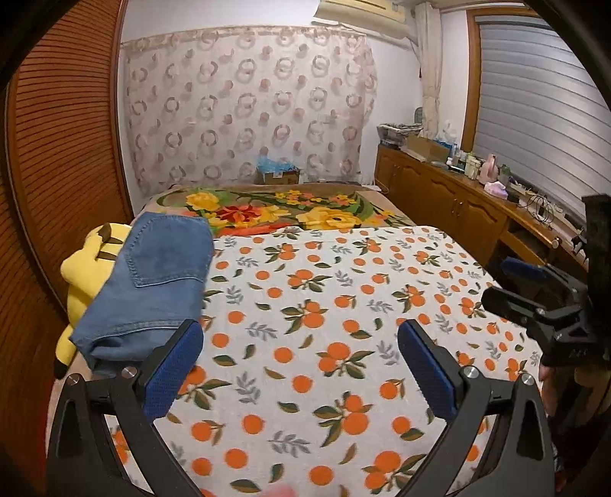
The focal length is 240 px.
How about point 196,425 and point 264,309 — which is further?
point 264,309

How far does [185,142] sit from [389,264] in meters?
1.93

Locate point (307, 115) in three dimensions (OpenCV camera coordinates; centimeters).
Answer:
(7.4, -120.8, 175.1)

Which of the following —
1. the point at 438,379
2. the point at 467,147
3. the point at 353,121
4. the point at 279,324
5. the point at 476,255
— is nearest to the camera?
the point at 438,379

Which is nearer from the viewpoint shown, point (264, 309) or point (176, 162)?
point (264, 309)

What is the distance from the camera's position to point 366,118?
183.9 centimetres

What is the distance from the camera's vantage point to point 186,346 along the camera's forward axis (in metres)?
0.09

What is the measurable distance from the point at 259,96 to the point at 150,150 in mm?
1023

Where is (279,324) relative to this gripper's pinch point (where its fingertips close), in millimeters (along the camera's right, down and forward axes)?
(-23, 44, 139)

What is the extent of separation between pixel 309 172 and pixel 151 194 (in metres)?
1.47

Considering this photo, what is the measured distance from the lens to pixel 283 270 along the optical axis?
1.145 ft

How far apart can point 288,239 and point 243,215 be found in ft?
2.28

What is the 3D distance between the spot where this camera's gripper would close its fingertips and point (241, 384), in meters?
0.13

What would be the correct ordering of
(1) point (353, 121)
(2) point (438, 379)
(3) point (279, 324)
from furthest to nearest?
(1) point (353, 121)
(3) point (279, 324)
(2) point (438, 379)

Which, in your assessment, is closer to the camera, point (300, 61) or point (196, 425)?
point (196, 425)

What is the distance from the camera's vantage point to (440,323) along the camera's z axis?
0.27m

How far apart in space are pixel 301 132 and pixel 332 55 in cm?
78.9

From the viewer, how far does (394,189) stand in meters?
1.93

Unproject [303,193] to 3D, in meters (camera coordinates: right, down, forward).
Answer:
(0.022, -0.374, 1.346)

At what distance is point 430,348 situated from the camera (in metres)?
0.08

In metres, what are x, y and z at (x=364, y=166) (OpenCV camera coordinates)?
(0.637, -0.889, 2.131)

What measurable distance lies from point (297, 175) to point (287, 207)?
75.5cm

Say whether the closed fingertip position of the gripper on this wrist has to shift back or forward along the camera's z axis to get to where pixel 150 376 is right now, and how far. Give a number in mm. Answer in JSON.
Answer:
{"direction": "back", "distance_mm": 69}

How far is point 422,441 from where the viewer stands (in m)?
0.15

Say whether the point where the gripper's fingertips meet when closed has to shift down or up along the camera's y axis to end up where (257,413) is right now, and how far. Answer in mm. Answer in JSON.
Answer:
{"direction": "down", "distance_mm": 108}

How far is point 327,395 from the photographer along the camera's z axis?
0.652 ft

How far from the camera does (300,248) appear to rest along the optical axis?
40.0 cm
